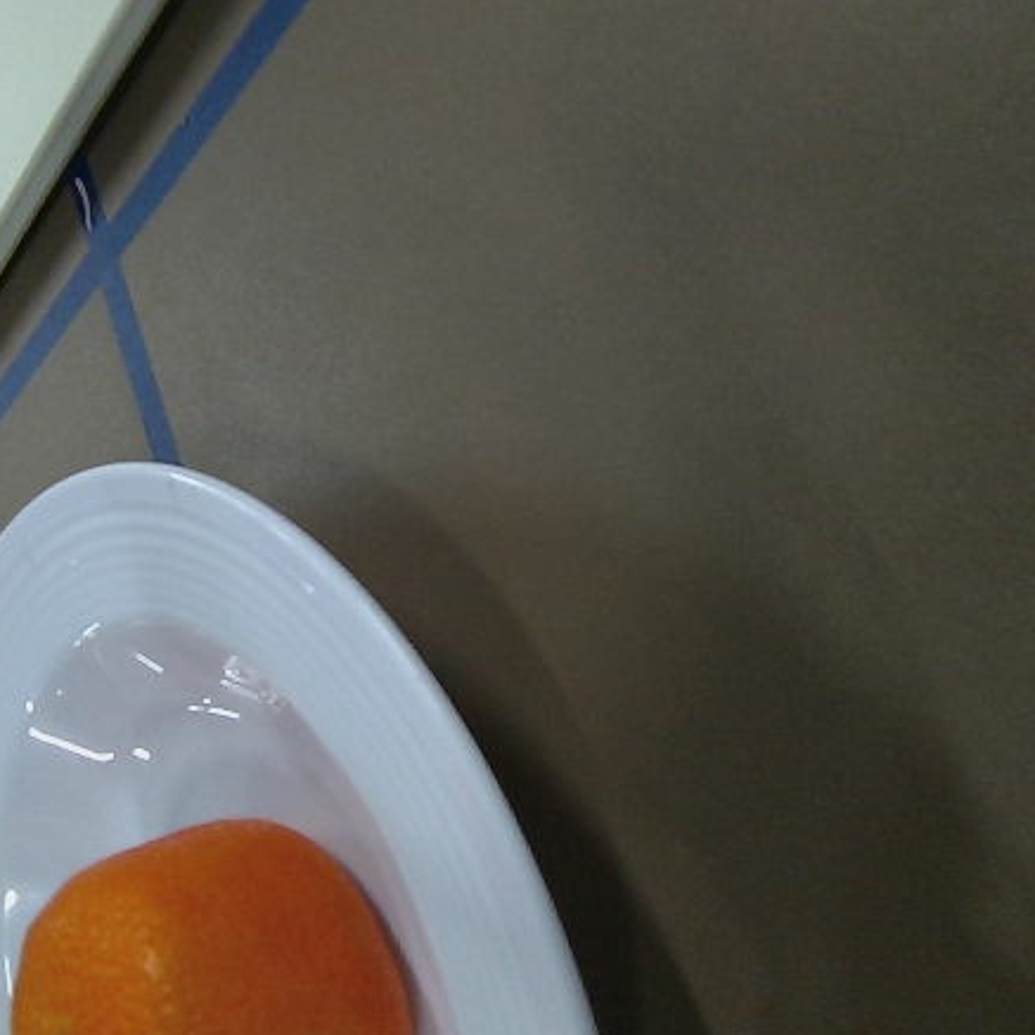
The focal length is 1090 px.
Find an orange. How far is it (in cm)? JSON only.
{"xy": [214, 981], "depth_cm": 17.2}
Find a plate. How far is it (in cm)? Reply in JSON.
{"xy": [166, 664], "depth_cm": 22.7}
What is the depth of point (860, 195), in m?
0.137
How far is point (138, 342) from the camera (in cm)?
26.6
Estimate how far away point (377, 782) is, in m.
0.160
